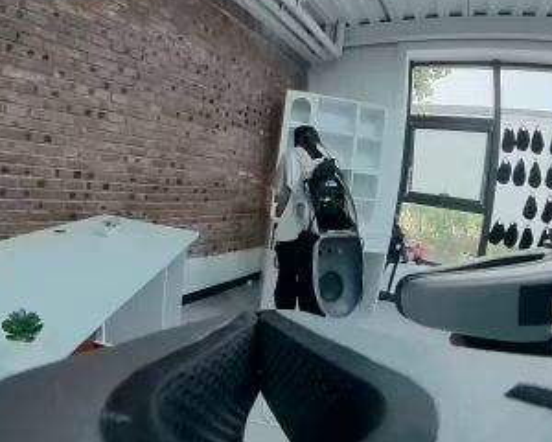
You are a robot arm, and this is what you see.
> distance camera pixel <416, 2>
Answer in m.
Approximately 2.16 metres.
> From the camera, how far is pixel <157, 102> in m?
The camera is 1.67 metres from pixel <157, 102>.
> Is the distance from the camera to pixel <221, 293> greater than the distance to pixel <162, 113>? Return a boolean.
True
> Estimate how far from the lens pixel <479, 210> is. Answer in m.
The depth is 2.70 metres.
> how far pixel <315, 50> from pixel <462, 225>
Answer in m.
Somewhere around 2.55 metres.
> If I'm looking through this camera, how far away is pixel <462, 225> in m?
2.82 metres.
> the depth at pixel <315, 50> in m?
I'd say 2.74 metres.
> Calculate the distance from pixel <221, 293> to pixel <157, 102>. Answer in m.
About 1.76 metres.
